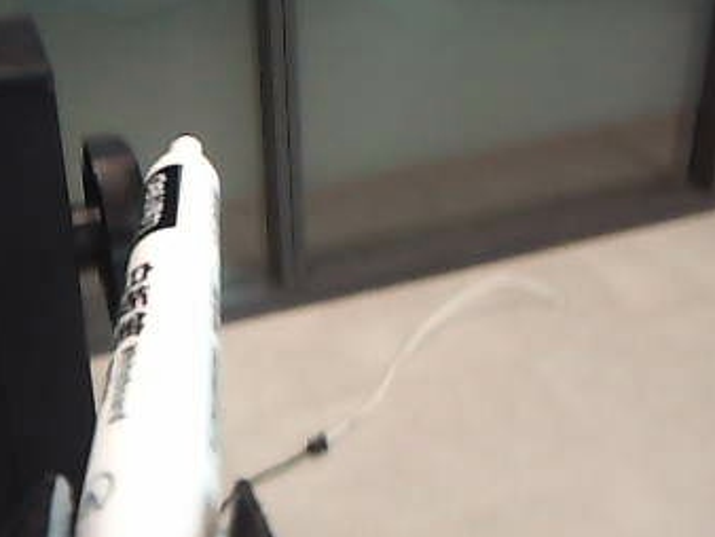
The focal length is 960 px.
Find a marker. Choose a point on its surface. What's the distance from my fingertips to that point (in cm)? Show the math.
Where the fingertips would meet: at (148, 502), depth ≈ 9.6 cm
Marker: at (153, 478), depth ≈ 10.3 cm
Forward = object depth − fingertip depth = 10.3 − 9.6 = 0.7 cm
Right of the fingertips ≈ 0.0 cm
Down from the fingertips ≈ 0.0 cm
Distance = √(forward² + right² + down²) = √(0.7² + 0.0² + 0.0²) = 0.7 cm
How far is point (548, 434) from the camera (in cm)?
169.1
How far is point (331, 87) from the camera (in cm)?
180.2
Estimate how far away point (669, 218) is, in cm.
224.1
